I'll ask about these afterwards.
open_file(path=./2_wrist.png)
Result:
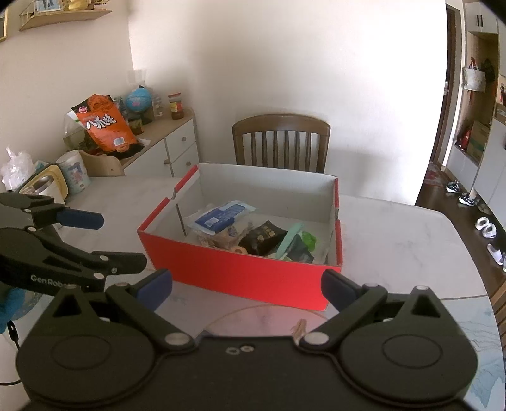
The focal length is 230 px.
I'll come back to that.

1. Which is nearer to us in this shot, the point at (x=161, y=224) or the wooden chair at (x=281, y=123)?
the point at (x=161, y=224)
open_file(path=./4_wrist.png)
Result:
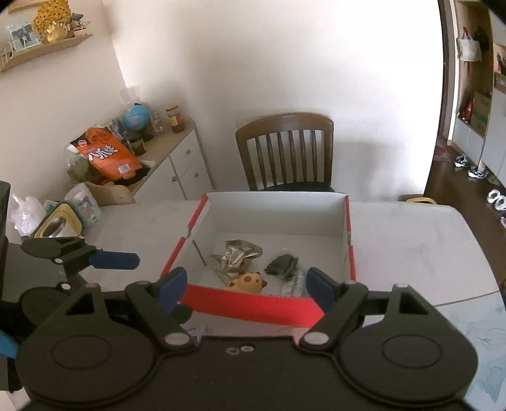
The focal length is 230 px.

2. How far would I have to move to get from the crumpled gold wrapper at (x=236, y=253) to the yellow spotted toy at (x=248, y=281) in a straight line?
7.4 cm
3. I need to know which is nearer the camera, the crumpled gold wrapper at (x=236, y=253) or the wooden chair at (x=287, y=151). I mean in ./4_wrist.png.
the crumpled gold wrapper
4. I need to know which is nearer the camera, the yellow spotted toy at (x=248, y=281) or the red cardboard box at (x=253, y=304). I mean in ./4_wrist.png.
the red cardboard box
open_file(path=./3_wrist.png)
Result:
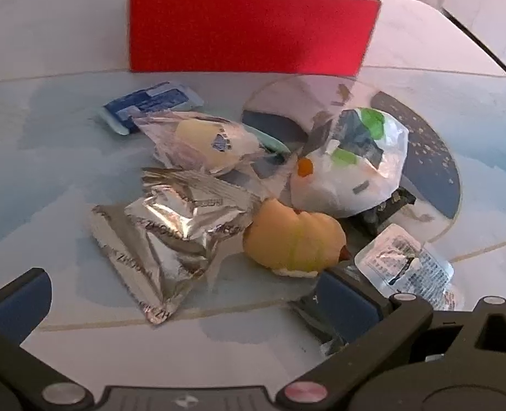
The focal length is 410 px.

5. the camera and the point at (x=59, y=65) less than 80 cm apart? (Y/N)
Y
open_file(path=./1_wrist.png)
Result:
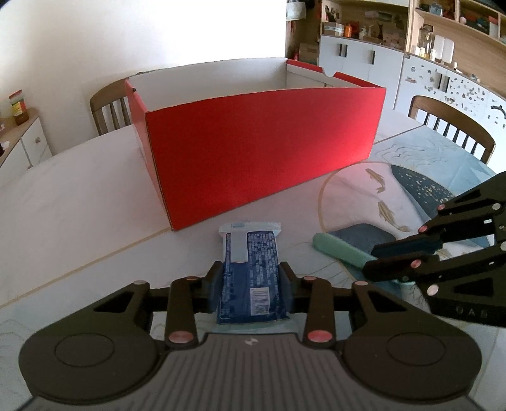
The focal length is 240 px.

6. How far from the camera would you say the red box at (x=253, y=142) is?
18.4 cm
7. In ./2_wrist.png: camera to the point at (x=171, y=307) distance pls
33.3 cm
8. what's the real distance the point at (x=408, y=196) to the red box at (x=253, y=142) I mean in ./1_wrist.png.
20.7 cm
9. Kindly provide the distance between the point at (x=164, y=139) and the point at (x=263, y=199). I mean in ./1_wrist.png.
12.1 cm
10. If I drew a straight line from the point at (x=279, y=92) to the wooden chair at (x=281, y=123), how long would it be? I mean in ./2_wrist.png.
15.5 cm
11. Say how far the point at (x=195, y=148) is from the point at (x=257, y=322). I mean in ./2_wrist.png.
108.0 cm
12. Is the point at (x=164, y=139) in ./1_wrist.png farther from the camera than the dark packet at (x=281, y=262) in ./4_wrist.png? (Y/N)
N
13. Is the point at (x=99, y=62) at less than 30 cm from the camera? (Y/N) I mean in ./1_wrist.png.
N
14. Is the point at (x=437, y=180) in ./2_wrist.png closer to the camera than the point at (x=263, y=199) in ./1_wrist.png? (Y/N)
N
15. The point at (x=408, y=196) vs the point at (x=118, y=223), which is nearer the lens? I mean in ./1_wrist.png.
the point at (x=118, y=223)
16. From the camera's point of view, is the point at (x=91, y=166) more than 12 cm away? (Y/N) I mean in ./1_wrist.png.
Y
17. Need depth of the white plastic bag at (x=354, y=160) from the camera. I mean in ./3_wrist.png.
30.2 cm
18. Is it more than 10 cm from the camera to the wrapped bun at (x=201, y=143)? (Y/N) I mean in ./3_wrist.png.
Y
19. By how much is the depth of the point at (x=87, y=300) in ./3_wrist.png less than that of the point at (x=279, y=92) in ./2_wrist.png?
73.4 cm
